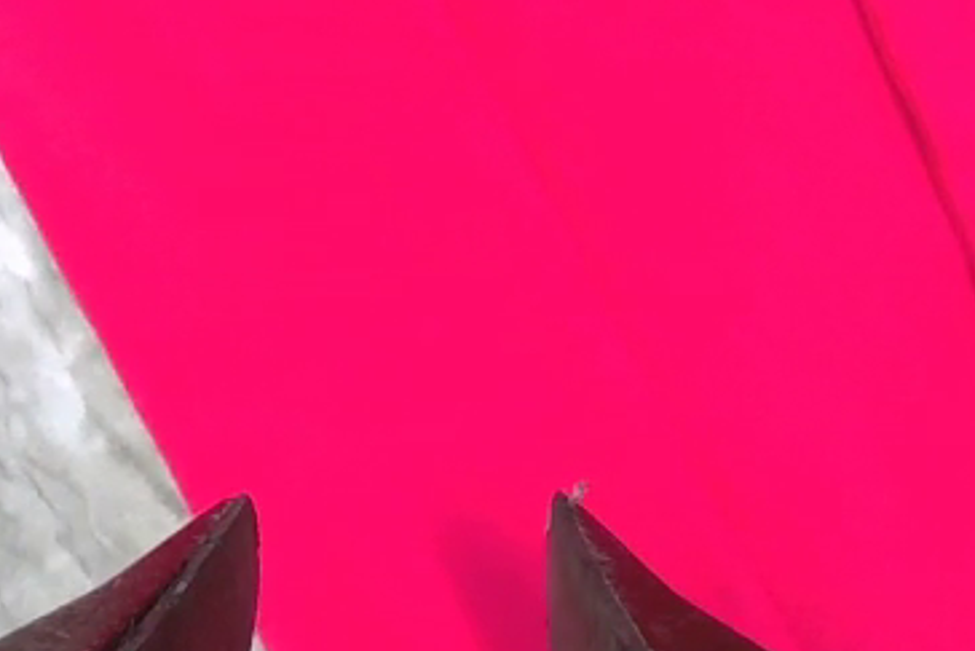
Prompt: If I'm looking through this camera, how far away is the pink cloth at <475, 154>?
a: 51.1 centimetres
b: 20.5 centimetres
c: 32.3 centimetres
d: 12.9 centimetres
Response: b: 20.5 centimetres

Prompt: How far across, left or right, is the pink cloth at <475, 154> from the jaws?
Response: Right: 1.3 centimetres

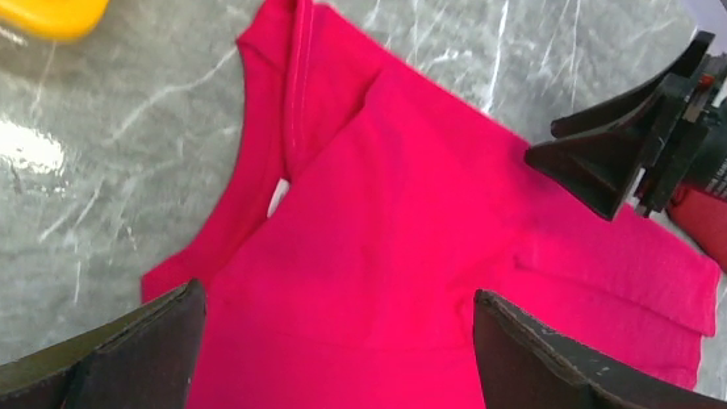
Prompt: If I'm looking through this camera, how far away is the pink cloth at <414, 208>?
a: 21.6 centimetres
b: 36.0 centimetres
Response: b: 36.0 centimetres

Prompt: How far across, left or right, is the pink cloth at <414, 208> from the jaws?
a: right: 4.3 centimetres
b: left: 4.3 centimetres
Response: a: right: 4.3 centimetres

